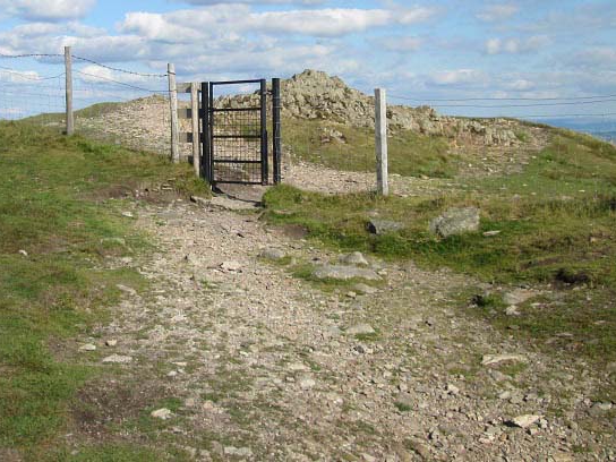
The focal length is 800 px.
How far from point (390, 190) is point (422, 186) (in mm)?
1820

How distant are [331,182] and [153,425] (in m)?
11.5

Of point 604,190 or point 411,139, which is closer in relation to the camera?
point 604,190

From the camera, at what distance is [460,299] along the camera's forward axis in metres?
8.52

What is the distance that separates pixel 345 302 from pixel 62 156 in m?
9.60

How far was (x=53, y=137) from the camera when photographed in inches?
685

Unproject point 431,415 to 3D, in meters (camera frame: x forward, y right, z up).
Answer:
(5.69, 0.86, -1.29)

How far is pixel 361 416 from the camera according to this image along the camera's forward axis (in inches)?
218

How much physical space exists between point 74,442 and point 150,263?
16.6 feet

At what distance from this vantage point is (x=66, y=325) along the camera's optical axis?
6870 millimetres

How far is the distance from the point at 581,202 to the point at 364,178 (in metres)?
6.45

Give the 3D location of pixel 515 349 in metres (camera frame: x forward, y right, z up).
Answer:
(7.00, 1.76, -1.01)

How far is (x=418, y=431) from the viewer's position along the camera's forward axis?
5399 mm

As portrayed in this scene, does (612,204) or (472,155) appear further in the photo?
(472,155)

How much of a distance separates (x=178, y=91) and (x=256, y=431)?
1145cm

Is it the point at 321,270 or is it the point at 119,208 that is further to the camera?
the point at 119,208

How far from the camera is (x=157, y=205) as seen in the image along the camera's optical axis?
13.4 meters

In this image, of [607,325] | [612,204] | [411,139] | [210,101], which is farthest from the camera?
[411,139]

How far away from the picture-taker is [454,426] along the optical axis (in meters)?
5.53

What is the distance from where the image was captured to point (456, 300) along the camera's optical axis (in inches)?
334

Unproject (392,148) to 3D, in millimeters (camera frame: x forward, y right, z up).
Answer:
(20590, 2130, 2093)

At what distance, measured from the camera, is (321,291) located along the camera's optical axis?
8.76 meters

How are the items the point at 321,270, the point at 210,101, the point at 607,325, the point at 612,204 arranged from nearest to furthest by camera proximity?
the point at 607,325 < the point at 321,270 < the point at 612,204 < the point at 210,101
